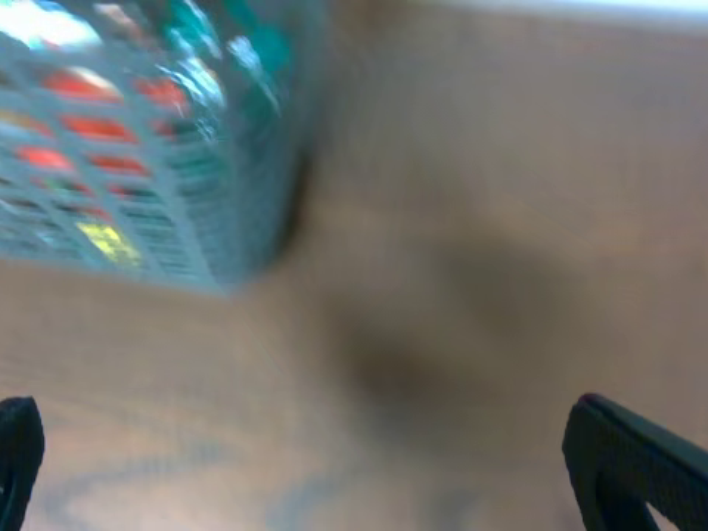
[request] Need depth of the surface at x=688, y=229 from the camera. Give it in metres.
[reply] 0.418
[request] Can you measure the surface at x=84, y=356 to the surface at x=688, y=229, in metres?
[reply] 0.481
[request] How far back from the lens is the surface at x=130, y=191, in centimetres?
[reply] 21.0
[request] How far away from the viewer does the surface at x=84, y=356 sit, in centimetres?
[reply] 31.6
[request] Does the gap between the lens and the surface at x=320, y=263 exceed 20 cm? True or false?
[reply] true
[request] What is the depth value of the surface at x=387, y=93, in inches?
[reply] 18.6
